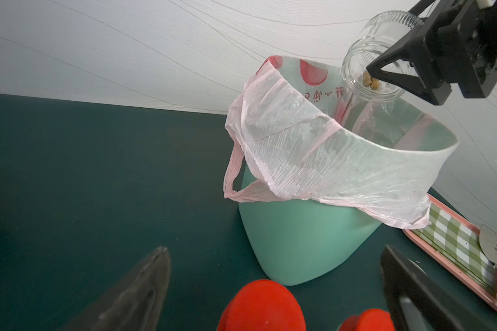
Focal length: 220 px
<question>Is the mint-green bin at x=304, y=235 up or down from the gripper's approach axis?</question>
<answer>down</answer>
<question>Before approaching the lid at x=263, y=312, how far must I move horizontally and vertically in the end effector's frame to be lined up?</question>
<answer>0.8 centimetres left; 10.2 centimetres down</answer>
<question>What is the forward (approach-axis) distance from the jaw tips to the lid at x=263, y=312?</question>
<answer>approx. 3.1 centimetres</answer>
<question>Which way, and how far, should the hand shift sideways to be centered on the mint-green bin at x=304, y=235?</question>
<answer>3.5 centimetres right</answer>
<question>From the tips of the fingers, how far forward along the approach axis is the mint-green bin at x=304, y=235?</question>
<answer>approx. 11.2 centimetres</answer>
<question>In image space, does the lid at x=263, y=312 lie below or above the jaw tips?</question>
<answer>below</answer>
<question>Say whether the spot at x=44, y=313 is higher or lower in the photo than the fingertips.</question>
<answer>lower</answer>
